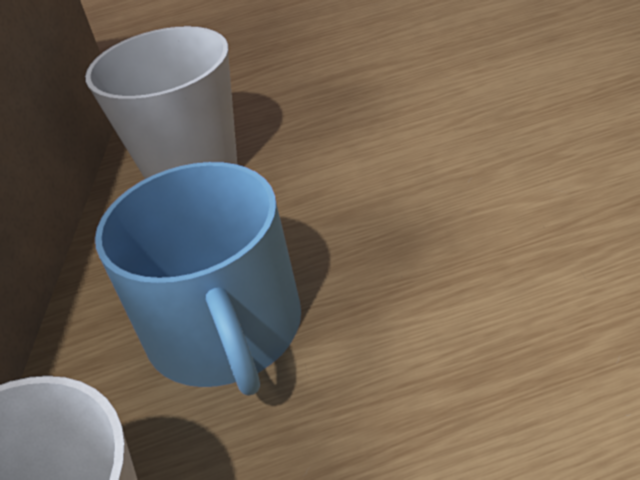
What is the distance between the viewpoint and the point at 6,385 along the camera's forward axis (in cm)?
26.8

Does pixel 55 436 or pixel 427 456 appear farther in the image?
pixel 427 456

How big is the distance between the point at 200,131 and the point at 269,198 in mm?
121

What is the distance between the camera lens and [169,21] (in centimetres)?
71.2

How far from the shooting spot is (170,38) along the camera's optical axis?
1.587ft

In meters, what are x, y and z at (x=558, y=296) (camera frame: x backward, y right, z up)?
(-0.375, 0.126, -0.030)

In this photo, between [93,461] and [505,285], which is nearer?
[93,461]

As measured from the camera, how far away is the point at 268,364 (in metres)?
0.37

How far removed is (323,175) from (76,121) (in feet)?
0.59

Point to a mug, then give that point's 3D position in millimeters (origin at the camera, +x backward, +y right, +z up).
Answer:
(191,240), at (-408, -74, 0)

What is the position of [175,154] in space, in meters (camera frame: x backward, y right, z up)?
(-0.451, -0.092, 0.054)

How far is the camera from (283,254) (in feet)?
1.16

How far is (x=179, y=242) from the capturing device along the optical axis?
0.41 m

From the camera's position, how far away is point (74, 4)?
51.9 cm

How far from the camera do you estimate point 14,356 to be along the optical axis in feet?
1.25

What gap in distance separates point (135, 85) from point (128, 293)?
0.692ft

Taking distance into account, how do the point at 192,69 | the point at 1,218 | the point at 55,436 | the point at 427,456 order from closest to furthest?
the point at 55,436, the point at 427,456, the point at 1,218, the point at 192,69

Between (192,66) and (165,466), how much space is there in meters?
0.28
